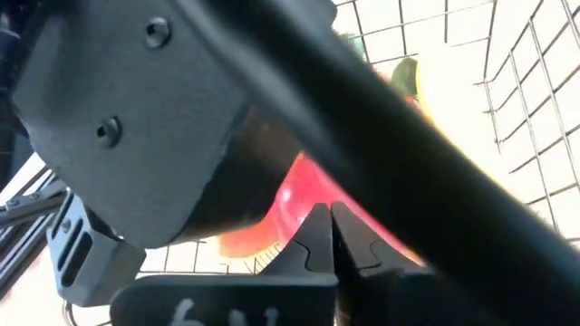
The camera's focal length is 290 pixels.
Can you tell me whether pixel (544, 157) or pixel (389, 43) is closer to the camera?
Answer:
pixel (544, 157)
Which is farther away in this picture, pixel (497, 104) or pixel (565, 198)?
Answer:
pixel (497, 104)
What is the distance between the camera and pixel (541, 39)? (Unit: cm) Just the number.
Answer:
22.3
Estimate depth: pixel (418, 27). (Unit: cm) Just the number.
Answer:
26.9
Let me know the depth of pixel (372, 311). (Unit: cm) Just the number.
Answer:
6.0
Between pixel (389, 43) and pixel (418, 27), what's the distance? (Unit: cm) Just the number.
Answer:
2.8
